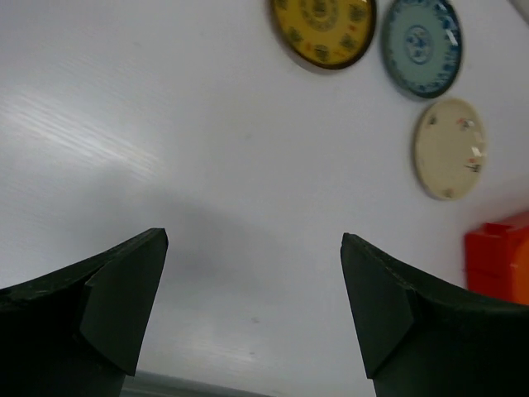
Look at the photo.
Which border of the image, left or right, is nearer to the blue-grey patterned plate at column 421, row 31? Answer: right
If you swept your gaze across the photo from one side edge to the other, which edge, right or left, should you start from to reach the beige plate at column 450, row 140 as early as possible? Answer: right
